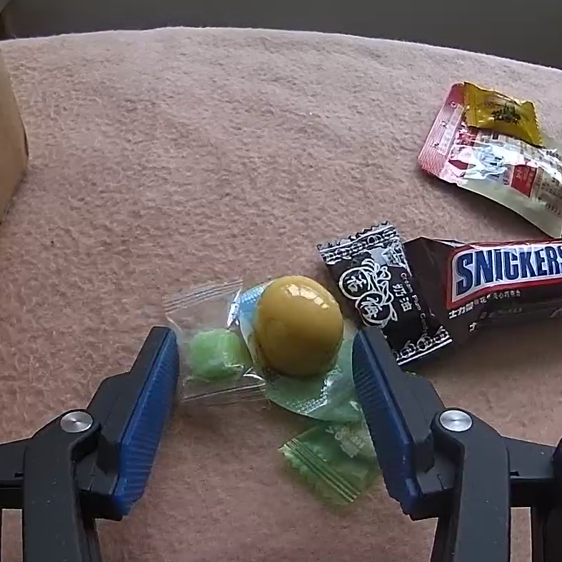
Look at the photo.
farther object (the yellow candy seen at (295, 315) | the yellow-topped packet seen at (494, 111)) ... the yellow-topped packet
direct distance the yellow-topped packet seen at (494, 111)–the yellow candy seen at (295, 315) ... 6 inches
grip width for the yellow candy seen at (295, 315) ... 1 inch
